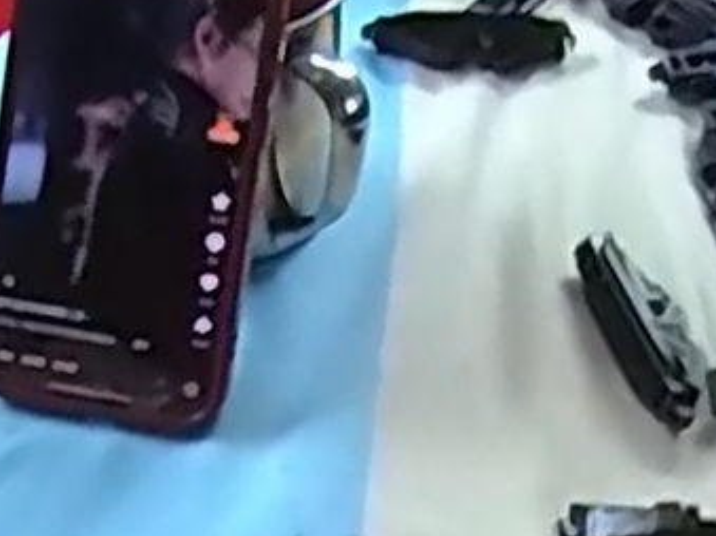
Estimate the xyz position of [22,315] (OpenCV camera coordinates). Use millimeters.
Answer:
(-97, 14, 431)

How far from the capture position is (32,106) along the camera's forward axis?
0.43m

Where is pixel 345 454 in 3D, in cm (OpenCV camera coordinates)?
(-0.4, 5.2, 42.0)

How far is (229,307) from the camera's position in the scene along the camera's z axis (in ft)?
1.39

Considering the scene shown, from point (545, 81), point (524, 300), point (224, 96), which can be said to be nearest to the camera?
point (224, 96)

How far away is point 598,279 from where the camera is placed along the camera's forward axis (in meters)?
0.48

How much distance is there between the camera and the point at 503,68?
58.8cm

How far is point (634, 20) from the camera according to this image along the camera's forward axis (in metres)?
0.61

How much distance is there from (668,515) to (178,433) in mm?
137

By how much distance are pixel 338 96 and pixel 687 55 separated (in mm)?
196

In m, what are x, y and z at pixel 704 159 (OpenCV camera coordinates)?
(0.124, -0.039, 0.532)

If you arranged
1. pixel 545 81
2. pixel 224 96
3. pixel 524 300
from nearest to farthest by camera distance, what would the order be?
1. pixel 224 96
2. pixel 524 300
3. pixel 545 81

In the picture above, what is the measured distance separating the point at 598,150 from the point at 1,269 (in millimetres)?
230

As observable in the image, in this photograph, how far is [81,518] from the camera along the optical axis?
40.4 cm

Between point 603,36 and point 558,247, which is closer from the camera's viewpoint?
point 558,247

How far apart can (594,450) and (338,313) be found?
9.1cm

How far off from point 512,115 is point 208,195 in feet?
0.61

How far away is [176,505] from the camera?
0.40 m

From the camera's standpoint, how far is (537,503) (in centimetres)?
41.2

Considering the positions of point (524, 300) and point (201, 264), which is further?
point (524, 300)

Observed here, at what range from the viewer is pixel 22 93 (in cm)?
42.6

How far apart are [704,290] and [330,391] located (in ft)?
0.43

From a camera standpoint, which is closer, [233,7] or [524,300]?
[233,7]
